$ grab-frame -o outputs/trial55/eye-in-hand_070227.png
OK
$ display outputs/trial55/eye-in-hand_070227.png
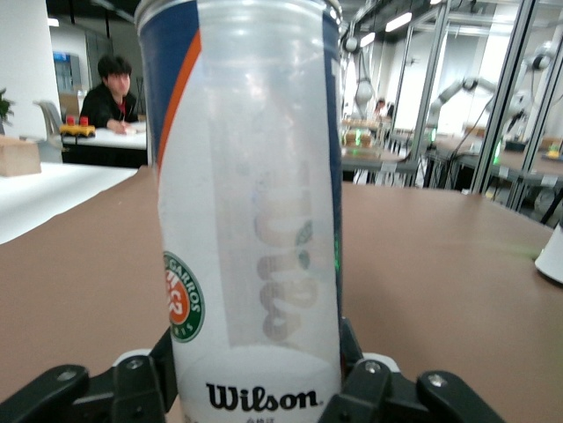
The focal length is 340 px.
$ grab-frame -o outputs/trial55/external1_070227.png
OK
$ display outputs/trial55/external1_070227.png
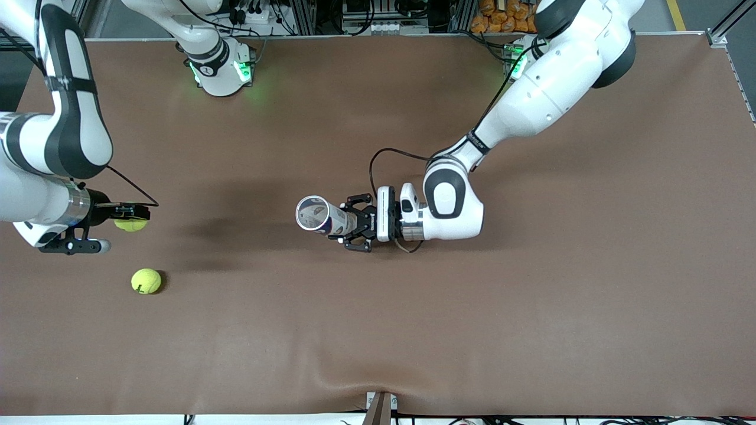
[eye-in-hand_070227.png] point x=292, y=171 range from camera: 10 centimeters.
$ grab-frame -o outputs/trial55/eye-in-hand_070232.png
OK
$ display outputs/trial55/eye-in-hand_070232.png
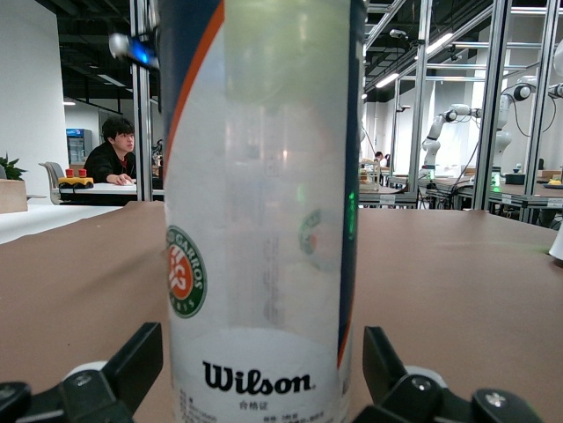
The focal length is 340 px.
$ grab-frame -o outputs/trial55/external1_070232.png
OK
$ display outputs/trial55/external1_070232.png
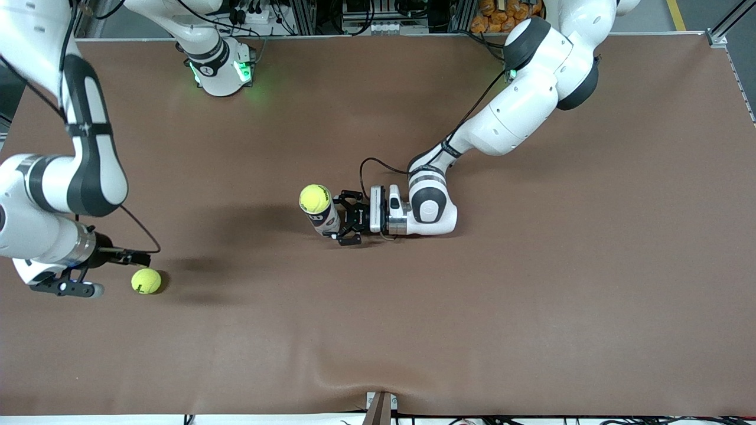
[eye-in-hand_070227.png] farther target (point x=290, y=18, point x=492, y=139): Point x=492, y=139.
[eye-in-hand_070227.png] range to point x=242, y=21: 10 centimeters.
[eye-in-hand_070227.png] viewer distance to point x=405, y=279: 56 centimeters.
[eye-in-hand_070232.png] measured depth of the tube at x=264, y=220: 10 centimeters.
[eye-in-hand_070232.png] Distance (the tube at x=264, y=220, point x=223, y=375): 5 centimeters.
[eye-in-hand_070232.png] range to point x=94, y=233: 71 centimeters.
